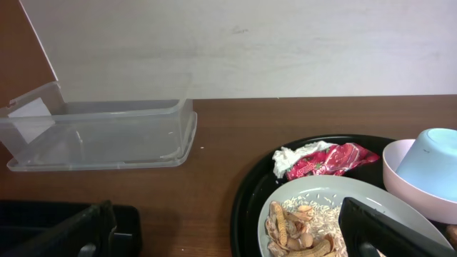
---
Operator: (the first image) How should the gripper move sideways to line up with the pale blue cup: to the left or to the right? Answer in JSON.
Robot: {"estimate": "right"}
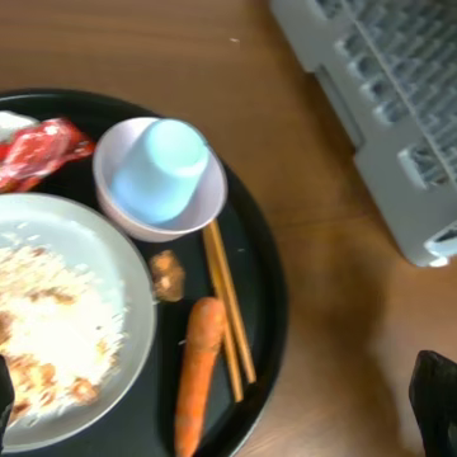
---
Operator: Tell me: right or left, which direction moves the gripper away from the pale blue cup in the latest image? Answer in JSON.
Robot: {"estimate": "right"}
